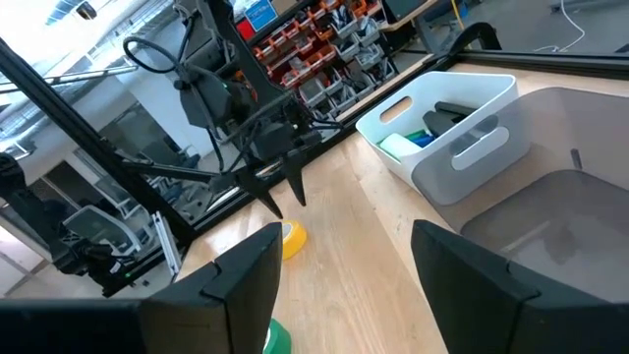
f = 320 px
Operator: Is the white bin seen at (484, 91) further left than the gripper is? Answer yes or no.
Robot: No.
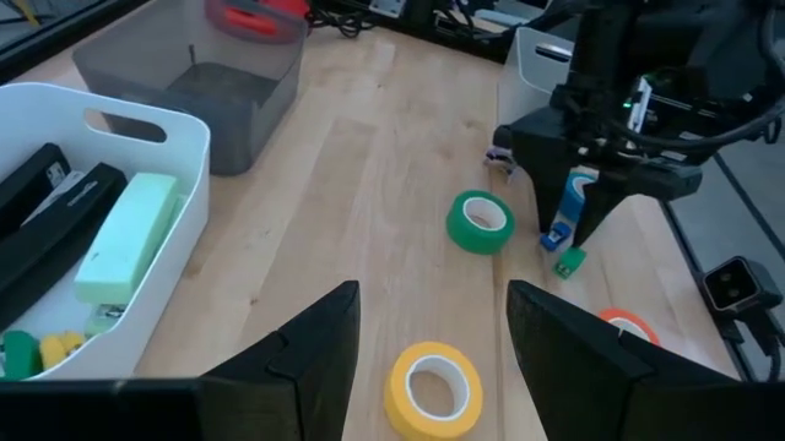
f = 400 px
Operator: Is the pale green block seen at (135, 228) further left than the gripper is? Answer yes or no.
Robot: Yes.
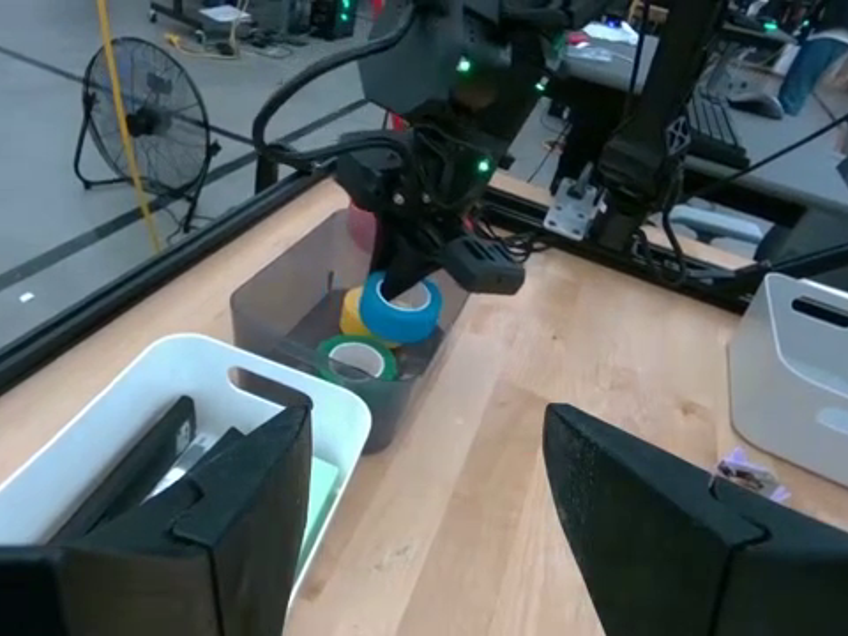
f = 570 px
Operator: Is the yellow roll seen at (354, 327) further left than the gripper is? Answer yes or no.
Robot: Yes.
